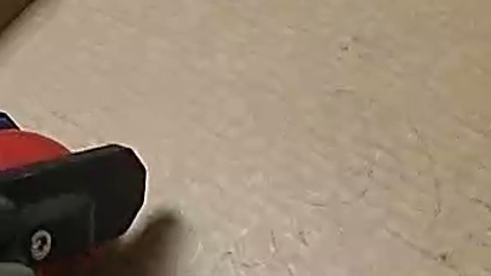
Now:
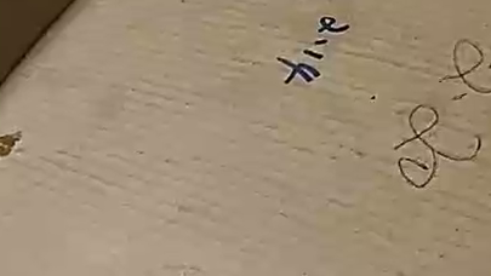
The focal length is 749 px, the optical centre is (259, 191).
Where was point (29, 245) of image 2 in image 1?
[176, 55]
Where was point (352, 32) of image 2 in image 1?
out of view
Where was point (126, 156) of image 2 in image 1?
out of view
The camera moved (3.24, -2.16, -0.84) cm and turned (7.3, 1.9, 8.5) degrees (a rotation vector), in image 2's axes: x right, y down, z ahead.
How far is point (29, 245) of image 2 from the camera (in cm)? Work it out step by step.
In image 1: (176, 55)
Lens distortion: too large to triangulate
Depth by eye ~ 19.8 cm
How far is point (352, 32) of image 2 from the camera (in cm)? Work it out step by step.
In image 1: out of view, so can't triangulate
Depth by eye ~ 21.3 cm
